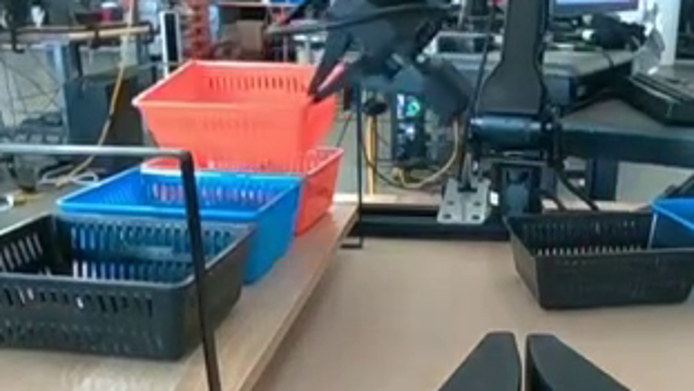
more distant of the spot at (592,94) / the spot at (304,153): the spot at (592,94)
the spot at (683,345) distance from viewpoint: 527 mm
depth of the spot at (625,356): 517 mm
shallower of the spot at (288,360) and the spot at (23,358): the spot at (23,358)
distance from the spot at (625,356) to the spot at (177,385): 321 mm
the spot at (177,385) distance to camera: 411 mm
distance from the spot at (304,153) to the spot at (592,94): 564 mm
